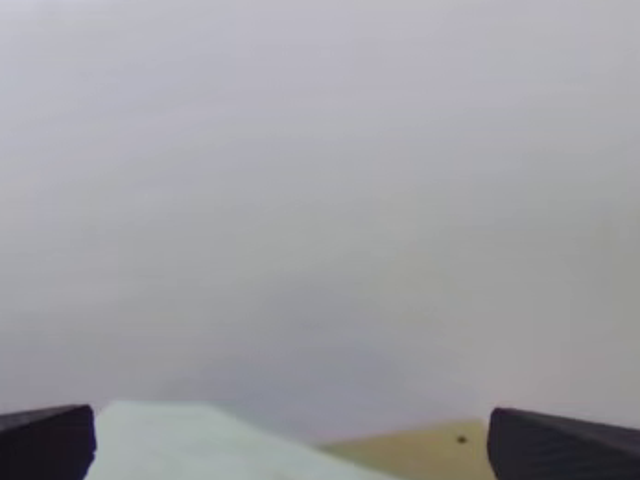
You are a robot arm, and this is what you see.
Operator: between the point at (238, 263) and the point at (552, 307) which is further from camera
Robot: The point at (552, 307)
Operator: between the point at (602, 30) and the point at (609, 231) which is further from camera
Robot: The point at (609, 231)
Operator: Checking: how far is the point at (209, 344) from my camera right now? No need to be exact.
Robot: 50 cm
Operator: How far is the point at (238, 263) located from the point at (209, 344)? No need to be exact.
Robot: 7 cm
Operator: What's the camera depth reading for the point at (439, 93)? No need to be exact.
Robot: 45 cm
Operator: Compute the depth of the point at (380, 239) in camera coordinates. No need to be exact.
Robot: 49 cm
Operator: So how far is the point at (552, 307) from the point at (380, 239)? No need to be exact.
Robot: 19 cm
